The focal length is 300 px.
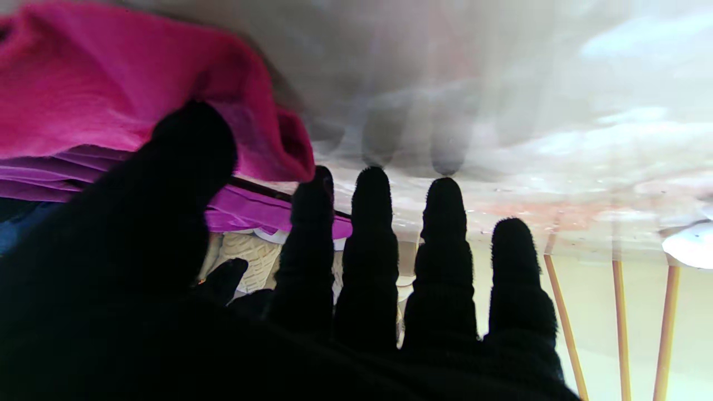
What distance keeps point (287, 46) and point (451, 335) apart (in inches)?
3.67

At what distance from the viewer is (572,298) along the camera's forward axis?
0.491 metres

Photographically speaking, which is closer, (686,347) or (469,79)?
(469,79)

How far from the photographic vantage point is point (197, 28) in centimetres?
6.5

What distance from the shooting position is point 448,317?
9.9 cm

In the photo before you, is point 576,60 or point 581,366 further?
point 581,366

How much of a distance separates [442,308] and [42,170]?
28.0 centimetres

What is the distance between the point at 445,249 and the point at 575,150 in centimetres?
5.2

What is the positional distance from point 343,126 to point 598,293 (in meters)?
0.554

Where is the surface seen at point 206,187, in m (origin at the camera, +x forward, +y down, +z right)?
(0.071, -0.002, -0.036)

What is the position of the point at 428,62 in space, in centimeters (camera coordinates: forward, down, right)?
(6.4, -2.8, 1.5)

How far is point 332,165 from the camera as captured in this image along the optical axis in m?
0.142

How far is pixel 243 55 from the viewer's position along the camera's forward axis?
0.070 m

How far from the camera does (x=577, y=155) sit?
94 millimetres

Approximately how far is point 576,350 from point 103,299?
0.622 meters

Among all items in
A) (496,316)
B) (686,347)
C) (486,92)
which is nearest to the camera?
(486,92)

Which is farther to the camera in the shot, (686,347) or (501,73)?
(686,347)

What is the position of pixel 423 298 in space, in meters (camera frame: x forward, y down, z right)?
(0.105, 0.035, 0.022)

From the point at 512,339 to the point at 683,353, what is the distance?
0.512 m

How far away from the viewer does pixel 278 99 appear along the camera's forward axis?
0.091 meters

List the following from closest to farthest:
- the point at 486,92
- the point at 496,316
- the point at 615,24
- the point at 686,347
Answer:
the point at 615,24, the point at 486,92, the point at 496,316, the point at 686,347

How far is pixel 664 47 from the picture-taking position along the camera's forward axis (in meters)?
0.051

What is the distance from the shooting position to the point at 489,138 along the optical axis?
0.304 ft
